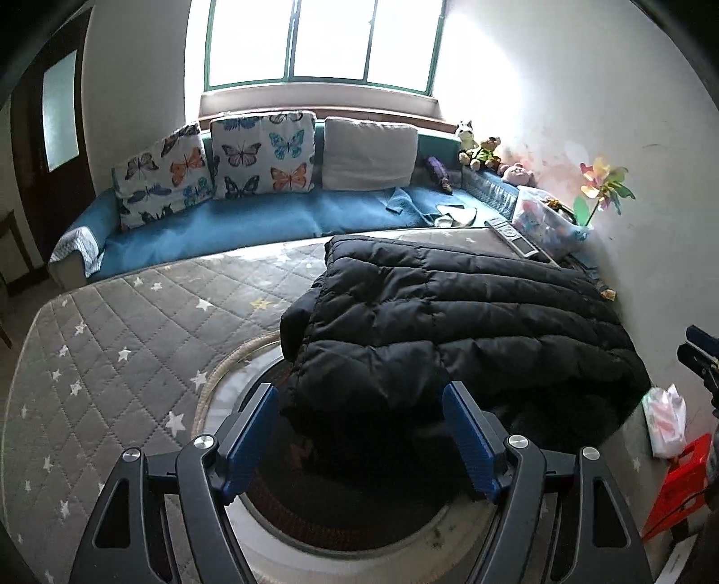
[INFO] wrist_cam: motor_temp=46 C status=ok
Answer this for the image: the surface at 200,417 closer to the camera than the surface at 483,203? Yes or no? yes
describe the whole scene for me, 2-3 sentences A black puffy quilted item lies on a grey quilted cover with white stars, partly over a round dark area with a pale rim. Behind it is a blue sofa with butterfly-print cushions and a plain white one, under a bright window. Stuffed toys, a colorful pinwheel and plastic bags are along the right side.
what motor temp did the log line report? 46 C
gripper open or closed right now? Open
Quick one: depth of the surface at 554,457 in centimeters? 6.1 centimetres
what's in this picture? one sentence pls A gripper's view of a living room, with a black quilted puffy item lying on a grey star-print cover and a blue sofa behind it.
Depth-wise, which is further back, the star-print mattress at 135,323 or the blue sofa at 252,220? the blue sofa
